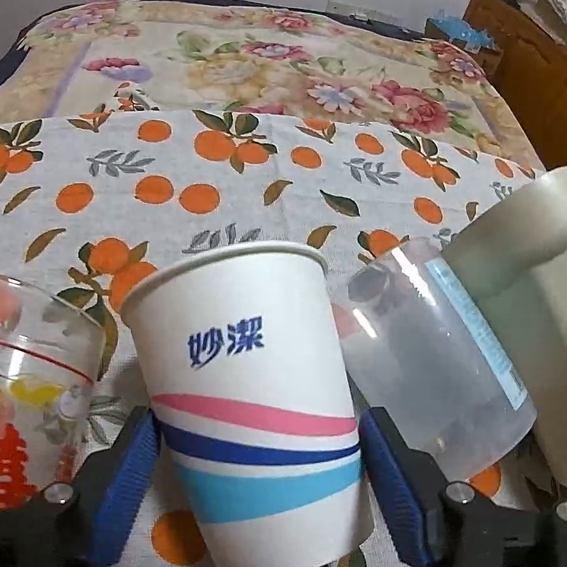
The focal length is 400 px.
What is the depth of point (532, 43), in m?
1.115
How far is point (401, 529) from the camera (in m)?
0.076
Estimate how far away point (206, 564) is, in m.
0.121
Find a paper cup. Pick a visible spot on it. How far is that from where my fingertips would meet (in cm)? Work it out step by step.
Where the fingertips would meet: at (262, 416), depth ≈ 13.1 cm
Paper cup: at (234, 331), depth ≈ 9.4 cm
Forward = object depth − fingertip depth = 9.4 − 13.1 = -3.7 cm
Right of the fingertips ≈ -0.7 cm
Down from the fingertips ≈ -3.1 cm
Total distance = √(forward² + right² + down²) = √((-3.7)² + (-0.7)² + (-3.1)²) = 4.9 cm
